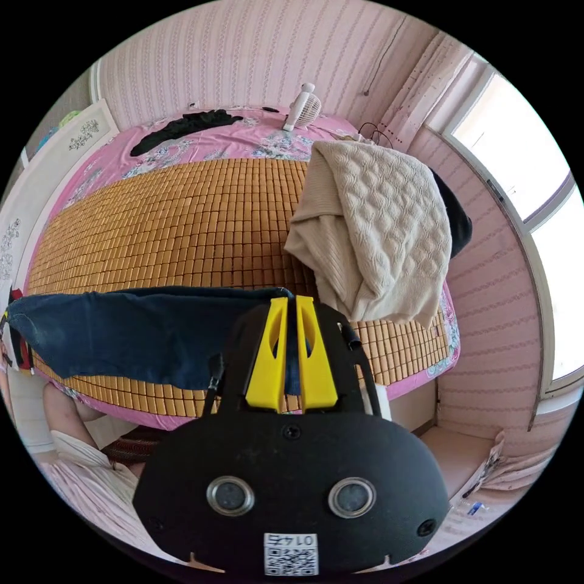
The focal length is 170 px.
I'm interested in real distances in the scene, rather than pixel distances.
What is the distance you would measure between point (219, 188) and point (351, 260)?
507 millimetres

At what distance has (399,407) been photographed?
87.9 cm

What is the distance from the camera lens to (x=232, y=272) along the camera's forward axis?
39.1 centimetres

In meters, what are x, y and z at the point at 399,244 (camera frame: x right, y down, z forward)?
(0.150, -0.074, 0.205)

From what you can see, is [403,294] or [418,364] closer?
[403,294]

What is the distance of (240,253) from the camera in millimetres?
408

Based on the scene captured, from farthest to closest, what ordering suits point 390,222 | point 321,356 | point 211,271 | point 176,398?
point 211,271, point 176,398, point 390,222, point 321,356

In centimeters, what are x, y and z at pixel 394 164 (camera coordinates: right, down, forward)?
(15.2, -19.8, 18.0)

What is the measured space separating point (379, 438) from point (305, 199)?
292 millimetres

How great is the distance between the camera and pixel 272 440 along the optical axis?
1.64 inches

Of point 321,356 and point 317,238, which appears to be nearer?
point 321,356

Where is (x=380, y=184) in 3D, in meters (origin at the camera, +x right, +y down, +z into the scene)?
(0.127, -0.163, 0.196)

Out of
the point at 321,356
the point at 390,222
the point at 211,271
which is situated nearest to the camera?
the point at 321,356

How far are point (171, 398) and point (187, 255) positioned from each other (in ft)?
1.117

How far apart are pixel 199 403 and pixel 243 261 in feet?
1.108

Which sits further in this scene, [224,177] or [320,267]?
[224,177]

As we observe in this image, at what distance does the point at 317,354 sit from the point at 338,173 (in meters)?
0.243

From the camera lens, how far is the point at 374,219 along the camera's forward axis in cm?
20.3

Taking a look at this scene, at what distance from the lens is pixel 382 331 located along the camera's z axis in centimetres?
41.3

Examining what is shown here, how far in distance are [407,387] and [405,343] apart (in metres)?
0.132

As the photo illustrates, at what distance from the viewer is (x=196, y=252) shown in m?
0.389

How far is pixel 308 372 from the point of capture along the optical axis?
0.069 meters

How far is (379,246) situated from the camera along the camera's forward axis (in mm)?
205
